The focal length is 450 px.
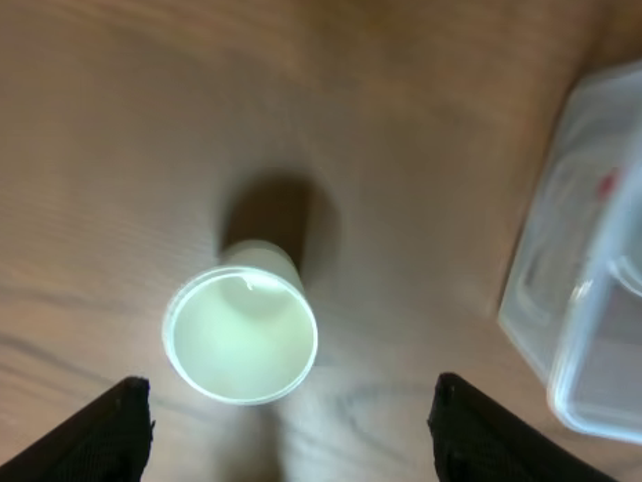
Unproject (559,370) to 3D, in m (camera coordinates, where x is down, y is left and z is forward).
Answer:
(0.062, -0.114, 0.224)

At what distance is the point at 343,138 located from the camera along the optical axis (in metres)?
0.275

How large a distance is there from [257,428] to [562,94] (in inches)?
11.81

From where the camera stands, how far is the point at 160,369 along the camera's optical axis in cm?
31.4

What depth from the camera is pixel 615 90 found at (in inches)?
9.75

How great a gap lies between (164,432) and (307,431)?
10.7cm

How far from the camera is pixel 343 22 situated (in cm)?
25.7

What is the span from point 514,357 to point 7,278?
13.97 inches

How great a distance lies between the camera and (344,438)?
1.103ft

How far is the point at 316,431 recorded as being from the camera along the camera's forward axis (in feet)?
1.095

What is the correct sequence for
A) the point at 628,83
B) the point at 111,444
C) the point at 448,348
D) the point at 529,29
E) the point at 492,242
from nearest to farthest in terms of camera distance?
the point at 111,444 < the point at 628,83 < the point at 529,29 < the point at 492,242 < the point at 448,348

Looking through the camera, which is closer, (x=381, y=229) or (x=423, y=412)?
(x=381, y=229)

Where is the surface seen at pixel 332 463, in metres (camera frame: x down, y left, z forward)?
(0.169, -0.008, 0.342)

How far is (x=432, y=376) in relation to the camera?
1.064 feet

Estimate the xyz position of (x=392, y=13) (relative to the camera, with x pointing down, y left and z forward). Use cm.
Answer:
(-12.9, -4.0, 25.7)

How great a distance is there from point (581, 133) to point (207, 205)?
8.82 inches

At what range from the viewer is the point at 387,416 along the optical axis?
33.2 centimetres

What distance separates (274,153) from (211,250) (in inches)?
2.96

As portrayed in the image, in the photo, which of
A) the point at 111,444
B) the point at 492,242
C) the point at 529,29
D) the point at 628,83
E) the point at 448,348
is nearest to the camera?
the point at 111,444

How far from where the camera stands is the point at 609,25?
26.5 centimetres

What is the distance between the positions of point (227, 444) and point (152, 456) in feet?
0.196

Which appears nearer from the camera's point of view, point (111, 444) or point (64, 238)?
point (111, 444)

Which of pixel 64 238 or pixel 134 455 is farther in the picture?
pixel 64 238
